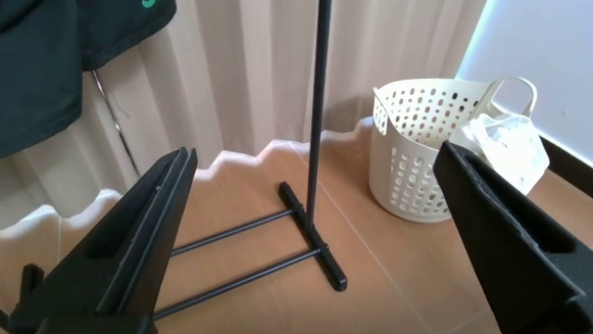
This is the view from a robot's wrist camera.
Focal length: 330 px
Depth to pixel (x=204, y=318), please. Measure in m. About 0.852 meters from the camera.
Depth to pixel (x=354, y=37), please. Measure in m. About 1.142 meters from the camera.
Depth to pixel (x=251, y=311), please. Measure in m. About 0.870 meters from the camera.
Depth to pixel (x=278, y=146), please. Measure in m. About 1.354 meters from the camera.
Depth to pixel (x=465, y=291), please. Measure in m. About 0.918 meters from the camera.
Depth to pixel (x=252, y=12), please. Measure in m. About 0.968 meters from the camera.
